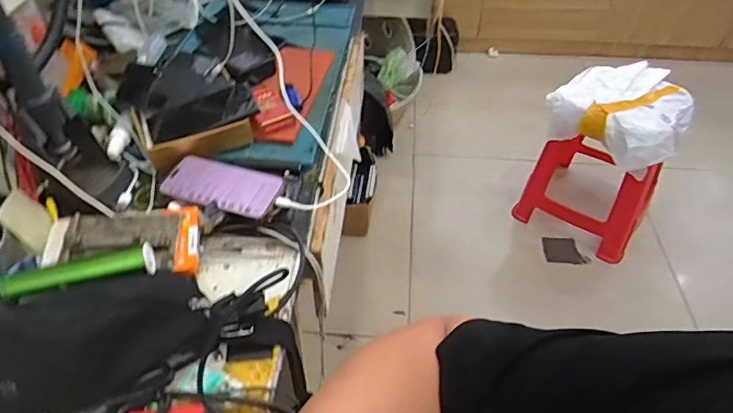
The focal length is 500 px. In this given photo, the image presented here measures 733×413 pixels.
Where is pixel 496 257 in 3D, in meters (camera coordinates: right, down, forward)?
(0.427, 0.169, 1.658)

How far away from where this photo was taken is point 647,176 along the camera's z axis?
4.499 ft

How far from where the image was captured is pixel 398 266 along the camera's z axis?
1.60 meters

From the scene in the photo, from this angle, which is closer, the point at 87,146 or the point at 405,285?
the point at 87,146

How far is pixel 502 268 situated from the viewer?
1.57 metres

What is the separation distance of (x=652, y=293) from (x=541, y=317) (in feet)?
1.14

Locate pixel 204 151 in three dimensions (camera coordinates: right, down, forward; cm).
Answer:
(-23.6, -8.1, 73.5)

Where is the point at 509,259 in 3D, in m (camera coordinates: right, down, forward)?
(0.454, 0.169, 1.596)

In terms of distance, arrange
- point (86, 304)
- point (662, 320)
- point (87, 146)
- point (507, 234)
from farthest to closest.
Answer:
1. point (507, 234)
2. point (662, 320)
3. point (87, 146)
4. point (86, 304)

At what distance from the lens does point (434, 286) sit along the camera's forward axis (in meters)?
1.58

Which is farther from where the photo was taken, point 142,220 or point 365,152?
point 365,152

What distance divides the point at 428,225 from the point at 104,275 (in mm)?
1302

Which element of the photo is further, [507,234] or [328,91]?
[507,234]

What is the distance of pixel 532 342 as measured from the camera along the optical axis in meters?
1.52

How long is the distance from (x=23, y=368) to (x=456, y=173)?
160.3 centimetres

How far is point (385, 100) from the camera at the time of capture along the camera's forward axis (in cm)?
198.3

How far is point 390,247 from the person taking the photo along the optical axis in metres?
1.66

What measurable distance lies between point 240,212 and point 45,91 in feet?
0.89

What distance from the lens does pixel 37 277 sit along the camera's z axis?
53.0cm

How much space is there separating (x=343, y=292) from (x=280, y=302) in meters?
0.92

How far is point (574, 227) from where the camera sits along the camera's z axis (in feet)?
5.40

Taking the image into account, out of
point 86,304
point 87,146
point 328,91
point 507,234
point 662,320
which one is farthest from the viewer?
point 507,234

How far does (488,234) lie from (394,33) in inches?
38.91
